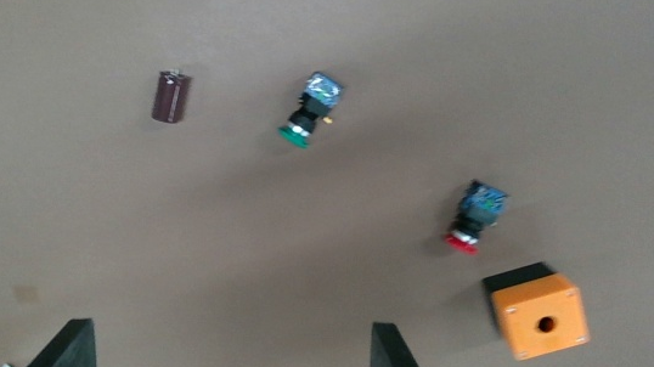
What gripper opening do I need for the dark maroon component at (174, 85)? Tell me briefly.
The dark maroon component at (174, 85): about 32 millimeters.

Give me the depth of the dark maroon component at (174, 85). Tell me briefly.
About 493 millimeters from the camera.

The dark maroon component at (174, 85): how long? Tell me briefly.
I'd say 55 millimeters.

